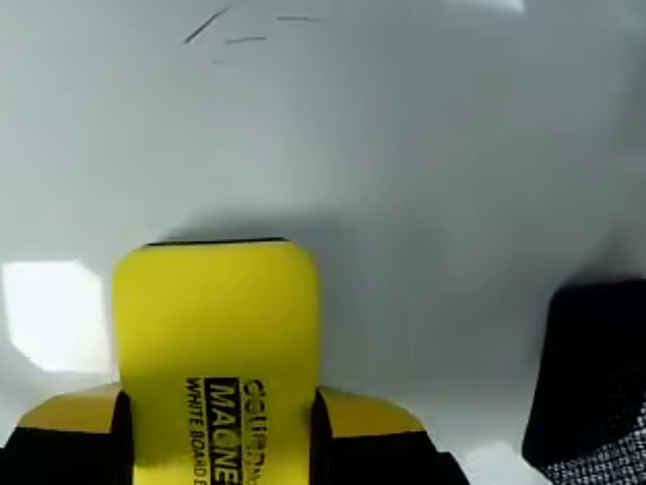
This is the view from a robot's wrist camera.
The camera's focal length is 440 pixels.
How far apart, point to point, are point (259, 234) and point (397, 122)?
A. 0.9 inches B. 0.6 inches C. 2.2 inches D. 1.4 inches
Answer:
C.
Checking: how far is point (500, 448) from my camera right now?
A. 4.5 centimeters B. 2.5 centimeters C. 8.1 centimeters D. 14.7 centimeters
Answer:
D.
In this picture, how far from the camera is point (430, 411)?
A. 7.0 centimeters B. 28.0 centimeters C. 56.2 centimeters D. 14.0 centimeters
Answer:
D.
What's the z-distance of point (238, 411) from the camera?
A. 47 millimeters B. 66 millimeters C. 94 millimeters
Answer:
C.
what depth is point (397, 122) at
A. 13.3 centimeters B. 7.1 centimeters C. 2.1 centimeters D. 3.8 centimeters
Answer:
A.
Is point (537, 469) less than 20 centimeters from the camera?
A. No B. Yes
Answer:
B.
